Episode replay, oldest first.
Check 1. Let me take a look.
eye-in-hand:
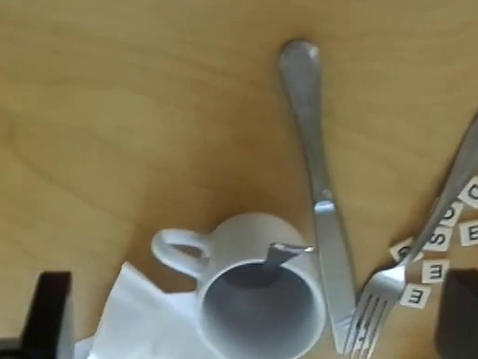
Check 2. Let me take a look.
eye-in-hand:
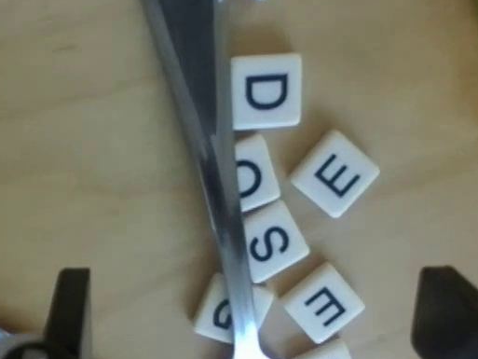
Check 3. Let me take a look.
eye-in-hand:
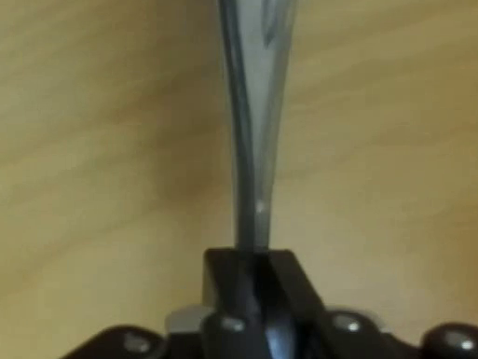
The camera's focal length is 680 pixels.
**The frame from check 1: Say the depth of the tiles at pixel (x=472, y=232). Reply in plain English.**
It's about 52.9 centimetres away.

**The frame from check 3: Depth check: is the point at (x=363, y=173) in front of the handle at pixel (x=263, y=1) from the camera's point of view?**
No.

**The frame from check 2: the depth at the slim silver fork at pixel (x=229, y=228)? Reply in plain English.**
18.8 centimetres from the camera.

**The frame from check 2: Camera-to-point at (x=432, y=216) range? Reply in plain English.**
Approximately 21.0 centimetres.

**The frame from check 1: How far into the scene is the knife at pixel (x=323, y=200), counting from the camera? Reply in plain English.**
Roughly 51.7 centimetres.

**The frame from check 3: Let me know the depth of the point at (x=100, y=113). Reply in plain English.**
I'd estimate 17.0 centimetres.

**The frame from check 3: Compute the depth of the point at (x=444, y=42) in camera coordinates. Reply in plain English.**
Approximately 17.7 centimetres.

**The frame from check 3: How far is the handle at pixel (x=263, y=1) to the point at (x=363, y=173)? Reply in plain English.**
It's about 5.4 centimetres.

